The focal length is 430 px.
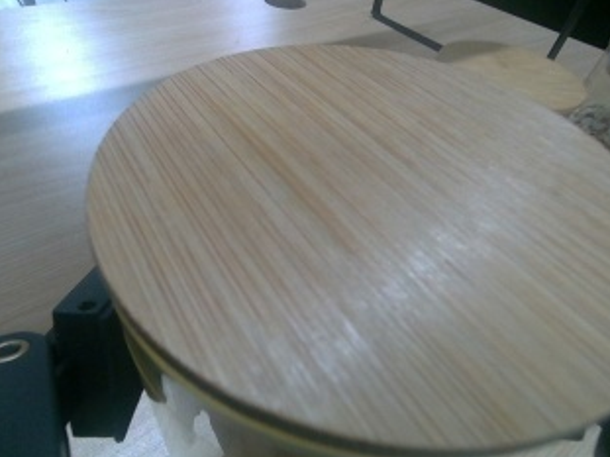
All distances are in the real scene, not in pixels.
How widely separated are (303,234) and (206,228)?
15 mm

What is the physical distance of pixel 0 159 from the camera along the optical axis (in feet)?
0.744

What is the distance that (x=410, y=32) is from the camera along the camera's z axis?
449 millimetres

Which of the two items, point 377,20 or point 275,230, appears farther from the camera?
point 377,20

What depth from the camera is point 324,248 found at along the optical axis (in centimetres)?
6.2

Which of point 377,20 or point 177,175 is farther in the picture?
point 377,20

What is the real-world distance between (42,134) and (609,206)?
0.278 meters

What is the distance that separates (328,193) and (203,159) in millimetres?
24

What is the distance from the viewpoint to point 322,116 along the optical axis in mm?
87

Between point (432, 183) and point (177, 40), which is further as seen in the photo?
point (177, 40)

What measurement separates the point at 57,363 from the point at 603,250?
92 millimetres

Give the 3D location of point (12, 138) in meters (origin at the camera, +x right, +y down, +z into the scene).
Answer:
(-0.175, -0.054, 0.242)

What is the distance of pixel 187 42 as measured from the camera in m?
0.366

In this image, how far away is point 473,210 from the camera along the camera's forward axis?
7.0cm

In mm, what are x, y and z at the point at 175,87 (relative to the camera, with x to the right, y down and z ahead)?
(-29, -32, 93)

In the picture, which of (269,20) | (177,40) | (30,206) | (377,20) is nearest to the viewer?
(30,206)

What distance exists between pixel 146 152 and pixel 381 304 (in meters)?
0.051

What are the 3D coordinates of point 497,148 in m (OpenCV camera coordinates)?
(0.036, -0.015, 0.084)

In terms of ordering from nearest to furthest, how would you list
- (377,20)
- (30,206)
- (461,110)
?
(461,110) → (30,206) → (377,20)

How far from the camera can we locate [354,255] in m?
0.061

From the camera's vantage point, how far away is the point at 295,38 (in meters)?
0.402

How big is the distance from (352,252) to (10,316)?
166mm

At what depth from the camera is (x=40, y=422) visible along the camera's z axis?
0.056 m
